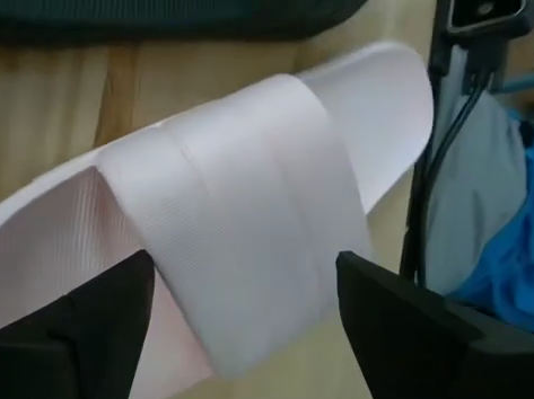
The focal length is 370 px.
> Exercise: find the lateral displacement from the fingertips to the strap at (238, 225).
0.4 centimetres left
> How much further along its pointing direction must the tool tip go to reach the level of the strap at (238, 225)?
0.8 centimetres
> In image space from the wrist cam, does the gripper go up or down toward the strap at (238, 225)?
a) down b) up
b) up
